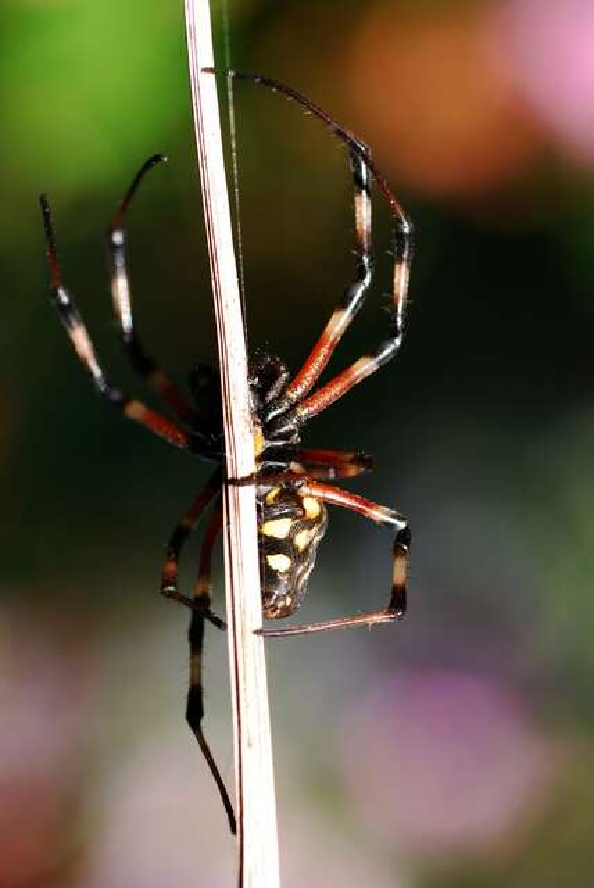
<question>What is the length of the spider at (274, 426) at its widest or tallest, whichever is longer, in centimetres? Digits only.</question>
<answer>6.2</answer>
